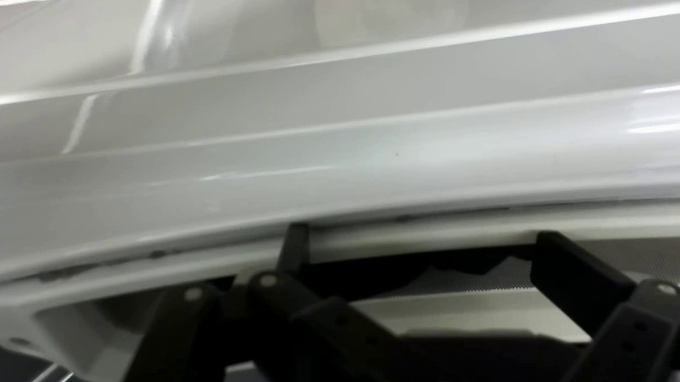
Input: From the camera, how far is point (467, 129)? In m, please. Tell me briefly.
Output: Point (467, 129) sits 0.154 meters from the camera.
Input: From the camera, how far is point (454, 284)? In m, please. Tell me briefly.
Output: Point (454, 284) sits 0.198 meters from the camera.
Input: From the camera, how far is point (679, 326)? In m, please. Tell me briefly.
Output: Point (679, 326) sits 0.109 meters from the camera.
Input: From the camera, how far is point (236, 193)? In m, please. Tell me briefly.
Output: Point (236, 193) sits 0.160 meters from the camera.
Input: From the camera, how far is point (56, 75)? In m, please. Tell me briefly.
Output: Point (56, 75) sits 0.240 meters from the camera.
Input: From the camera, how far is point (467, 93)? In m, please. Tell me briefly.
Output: Point (467, 93) sits 0.162 meters from the camera.
